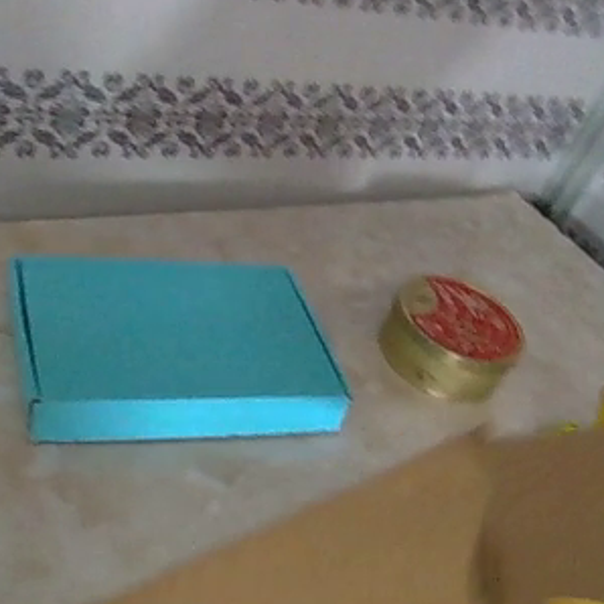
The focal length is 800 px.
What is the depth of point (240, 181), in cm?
70.0
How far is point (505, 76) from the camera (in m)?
0.748
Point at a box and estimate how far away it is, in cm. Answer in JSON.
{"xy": [138, 349], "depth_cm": 48.1}
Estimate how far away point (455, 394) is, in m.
0.562
